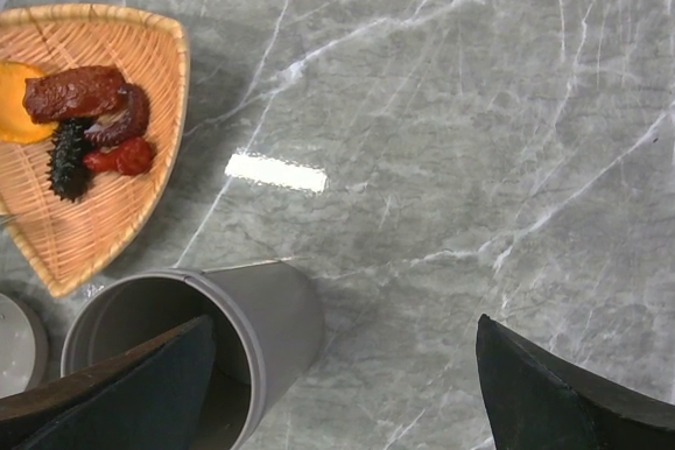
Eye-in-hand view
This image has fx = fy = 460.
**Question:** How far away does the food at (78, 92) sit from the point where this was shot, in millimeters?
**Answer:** Approx. 347 mm.

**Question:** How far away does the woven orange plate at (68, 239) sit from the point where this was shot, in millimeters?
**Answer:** Approx. 372 mm.

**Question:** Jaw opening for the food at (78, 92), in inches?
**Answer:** Approx. 1.3 in.

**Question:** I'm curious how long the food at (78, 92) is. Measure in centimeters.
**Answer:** Approx. 7.0 cm.

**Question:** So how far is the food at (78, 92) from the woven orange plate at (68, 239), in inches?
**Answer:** Approx. 4.6 in.

